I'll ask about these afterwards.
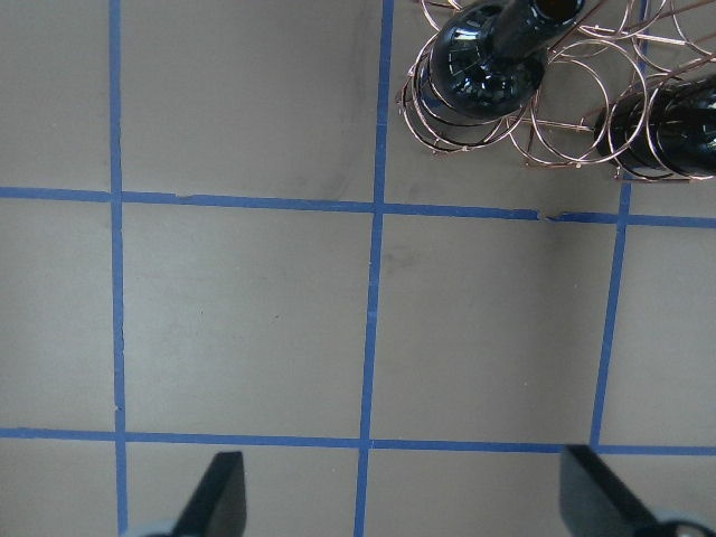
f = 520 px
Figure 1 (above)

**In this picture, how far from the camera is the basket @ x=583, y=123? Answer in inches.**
19.0

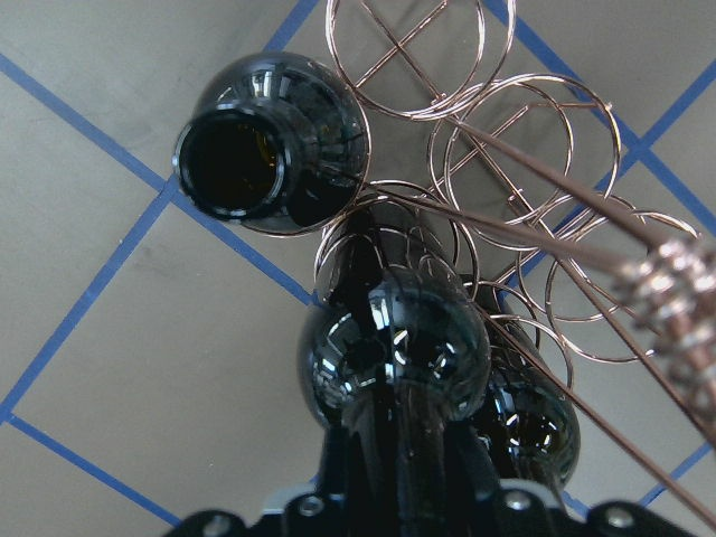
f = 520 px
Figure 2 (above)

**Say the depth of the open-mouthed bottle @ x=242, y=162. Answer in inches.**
6.2

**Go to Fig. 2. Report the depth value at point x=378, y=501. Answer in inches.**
4.4

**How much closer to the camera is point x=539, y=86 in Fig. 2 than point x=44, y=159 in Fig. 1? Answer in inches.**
4.8

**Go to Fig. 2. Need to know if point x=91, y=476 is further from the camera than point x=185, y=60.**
yes

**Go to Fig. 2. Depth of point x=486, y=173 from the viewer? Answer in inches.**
14.4

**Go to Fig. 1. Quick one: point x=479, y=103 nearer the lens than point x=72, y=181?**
yes

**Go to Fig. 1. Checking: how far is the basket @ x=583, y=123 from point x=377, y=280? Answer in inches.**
9.5

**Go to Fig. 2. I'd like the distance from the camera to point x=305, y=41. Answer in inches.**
13.4

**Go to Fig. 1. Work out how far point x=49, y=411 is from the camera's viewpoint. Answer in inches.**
20.1

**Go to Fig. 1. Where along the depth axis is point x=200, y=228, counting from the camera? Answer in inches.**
19.2

